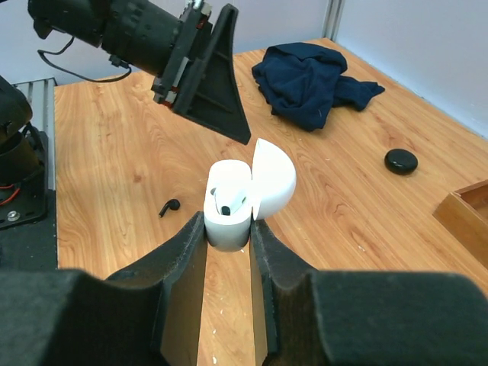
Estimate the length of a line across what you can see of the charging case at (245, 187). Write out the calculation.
True span: about 4.8 cm
Edge pixels: (206, 227), (283, 151)
Span in the image = sqrt((283 - 206)^2 + (227 - 151)^2) = 108 px
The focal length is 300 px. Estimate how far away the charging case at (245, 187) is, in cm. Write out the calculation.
Distance from the camera = focal length * true span / span in the image = 300 * 4.8 / 108 = 13.3 cm
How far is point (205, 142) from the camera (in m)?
0.511
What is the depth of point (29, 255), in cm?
35.7
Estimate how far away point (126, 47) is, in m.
0.247
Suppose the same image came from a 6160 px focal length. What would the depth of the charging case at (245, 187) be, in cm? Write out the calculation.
Distance from the camera = focal length * true span / span in the image = 6160 * 4.8 / 108 = 273.8 cm
